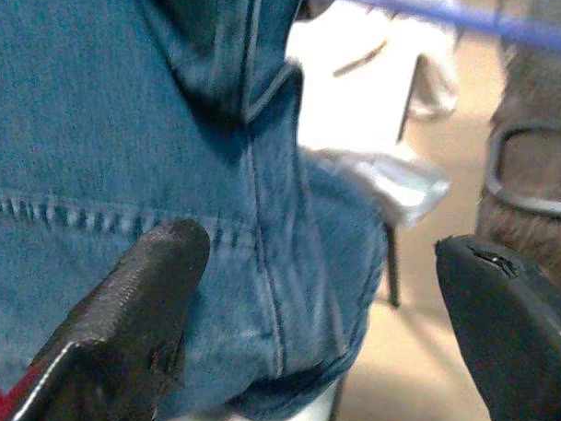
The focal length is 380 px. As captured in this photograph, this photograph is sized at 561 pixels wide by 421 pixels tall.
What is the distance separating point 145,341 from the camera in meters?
0.066

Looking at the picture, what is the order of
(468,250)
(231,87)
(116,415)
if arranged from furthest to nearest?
(231,87) → (468,250) → (116,415)

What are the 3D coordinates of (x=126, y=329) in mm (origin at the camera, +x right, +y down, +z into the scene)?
(-26, 20, 61)

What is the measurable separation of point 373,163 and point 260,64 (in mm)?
179

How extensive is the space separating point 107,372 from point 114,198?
0.076m

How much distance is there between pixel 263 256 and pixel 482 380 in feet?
0.282

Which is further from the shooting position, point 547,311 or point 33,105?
point 33,105

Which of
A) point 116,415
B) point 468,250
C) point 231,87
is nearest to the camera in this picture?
point 116,415

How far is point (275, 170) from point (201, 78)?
0.045 metres

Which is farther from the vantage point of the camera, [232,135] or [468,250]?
[232,135]

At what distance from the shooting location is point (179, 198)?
4.96 inches

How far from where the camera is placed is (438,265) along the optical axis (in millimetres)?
98

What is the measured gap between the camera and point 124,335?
61mm

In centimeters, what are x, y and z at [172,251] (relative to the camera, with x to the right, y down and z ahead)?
(-2.4, 0.9, 8.1)

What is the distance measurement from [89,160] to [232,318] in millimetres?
75

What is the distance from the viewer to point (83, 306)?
0.063 meters

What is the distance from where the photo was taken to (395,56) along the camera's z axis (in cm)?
40.9

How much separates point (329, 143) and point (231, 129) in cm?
17.3

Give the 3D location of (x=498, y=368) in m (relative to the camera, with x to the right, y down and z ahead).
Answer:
(0.044, 0.032, 0.073)

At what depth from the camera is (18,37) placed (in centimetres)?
11.6

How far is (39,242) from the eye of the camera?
0.416 feet

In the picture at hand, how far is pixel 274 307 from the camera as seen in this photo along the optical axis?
14.6 centimetres
